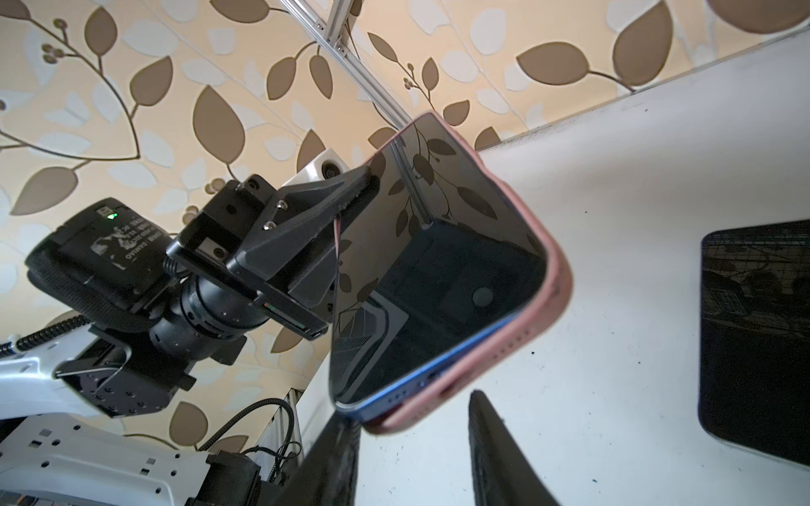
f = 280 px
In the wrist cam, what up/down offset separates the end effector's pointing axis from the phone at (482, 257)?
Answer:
2.1 inches up.
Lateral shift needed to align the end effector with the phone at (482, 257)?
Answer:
0.7 inches right.
